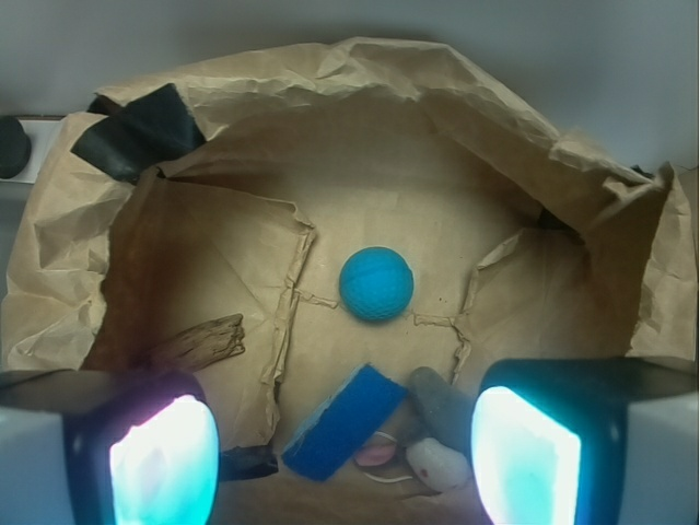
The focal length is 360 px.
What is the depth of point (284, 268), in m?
0.22
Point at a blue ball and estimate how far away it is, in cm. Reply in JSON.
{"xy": [377, 284], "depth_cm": 19.3}
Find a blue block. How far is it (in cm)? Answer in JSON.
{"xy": [345, 422], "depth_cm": 19.7}
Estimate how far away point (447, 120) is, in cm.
16.9
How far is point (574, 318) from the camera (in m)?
0.21
